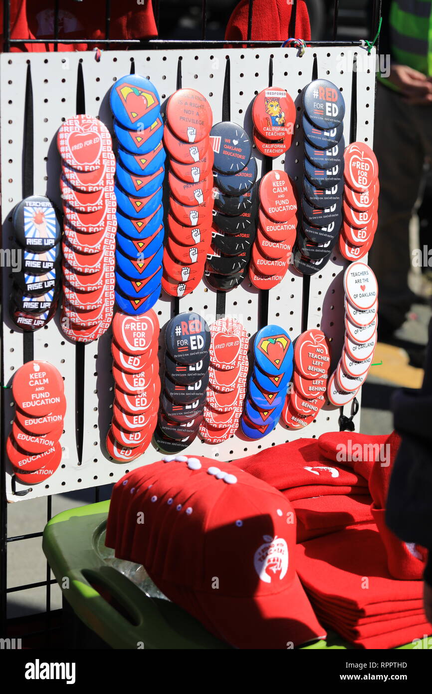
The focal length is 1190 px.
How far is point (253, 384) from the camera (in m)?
1.546
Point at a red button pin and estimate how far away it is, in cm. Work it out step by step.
Pixel: (274, 113)
Edges: (271, 87), (276, 139)
Apparent size = √((276 - 271)² + (139 - 87)²) = 52 px
Actual size ≈ 6.5 cm
Depth = focal length × actual size / apparent size = 1190 × 6.5 / 52 = 148.8 cm
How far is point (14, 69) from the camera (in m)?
1.307
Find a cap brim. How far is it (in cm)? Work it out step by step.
Pixel: (261, 618)
Edges: (195, 614), (320, 624)
Apparent size = √((320 - 195)² + (624 - 614)²) = 125 px
Actual size ≈ 12.8 cm
Depth = focal length × actual size / apparent size = 1190 × 12.8 / 125 = 121.9 cm
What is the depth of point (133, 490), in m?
1.306
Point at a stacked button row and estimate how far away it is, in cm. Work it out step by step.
Pixel: (138, 193)
Edges: (136, 74), (138, 313)
Apparent size = √((138 - 136)² + (313 - 74)²) = 239 px
Actual size ≈ 27.8 cm
Depth = focal length × actual size / apparent size = 1190 × 27.8 / 239 = 138.4 cm
